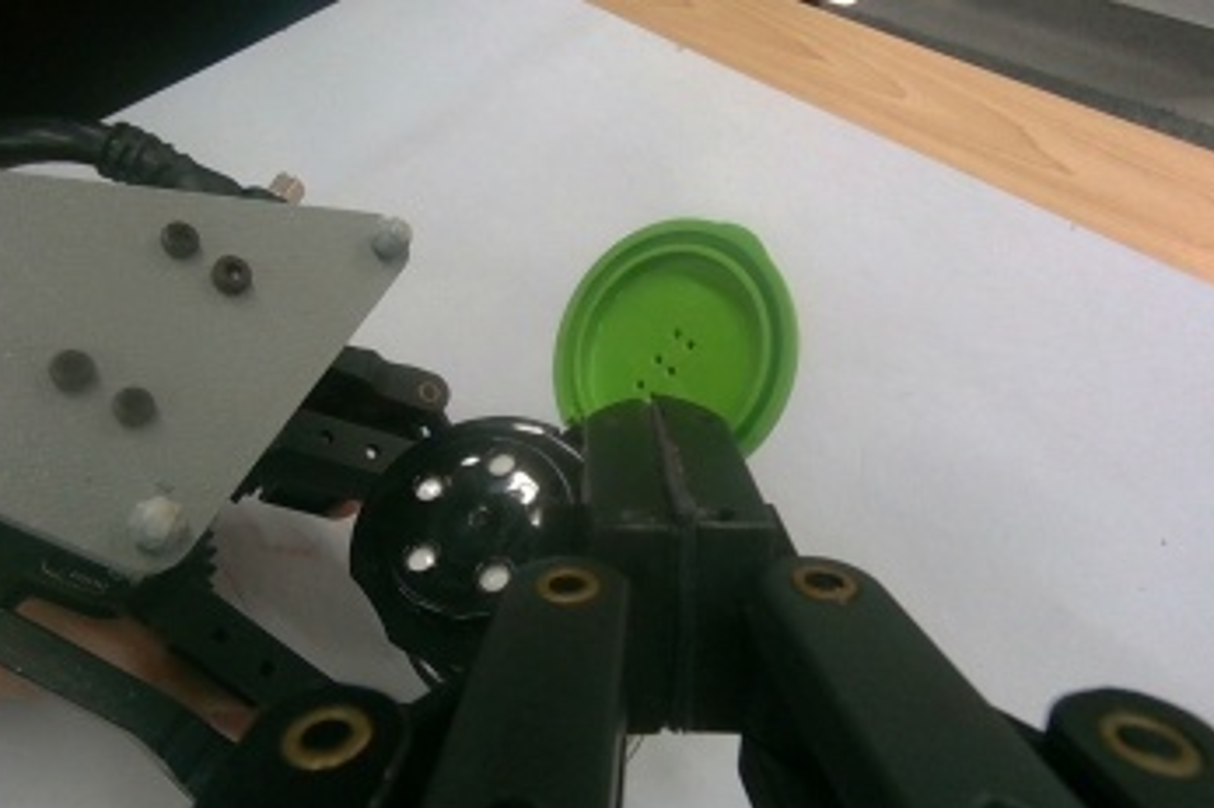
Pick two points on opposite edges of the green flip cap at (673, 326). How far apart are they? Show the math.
Actual size ~ 3.6 cm
Edge pixels: (569, 308), (796, 348)
Size in pixels = sqrt((796 - 569)**2 + (348 - 308)**2) = 230 px
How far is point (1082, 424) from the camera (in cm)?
22.5
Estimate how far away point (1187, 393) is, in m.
0.226
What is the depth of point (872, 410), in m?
0.236
